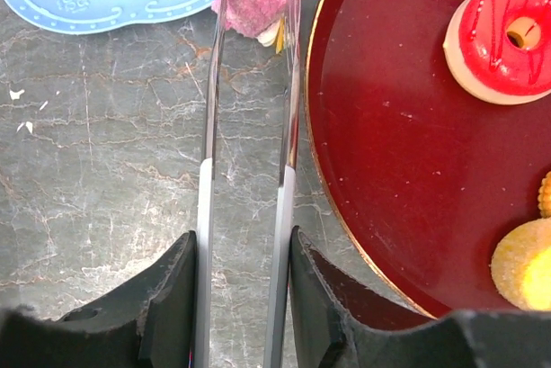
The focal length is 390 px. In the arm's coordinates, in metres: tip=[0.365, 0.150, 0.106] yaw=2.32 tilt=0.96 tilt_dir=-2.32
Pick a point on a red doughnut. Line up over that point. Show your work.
Red doughnut: pixel (515, 49)
Where the gripper would land: (260, 233)
Offset right in the picture: about 0.135 m
Offset up in the picture: about 0.097 m
Picture right, in the arm's axes = (cos(yaw), sin(yaw)) = (cos(2.32), sin(2.32)) = (-0.681, 0.732)
Picture up, in the arm's axes = (-sin(yaw), cos(yaw)) = (-0.732, -0.681)
Move = offset right * picture right + offset up * picture up = 0.135 * (-0.681, 0.732) + 0.097 * (-0.732, -0.681) = (-0.163, 0.033) m
Goal = tip + move = (0.365, 0.150) + (-0.163, 0.033) = (0.202, 0.183) m
Length of the move = sqrt((-0.163)^2 + 0.033^2) = 0.166 m
Lined up before the move (within 0.02 m)? 0.166 >= 0.02, so no
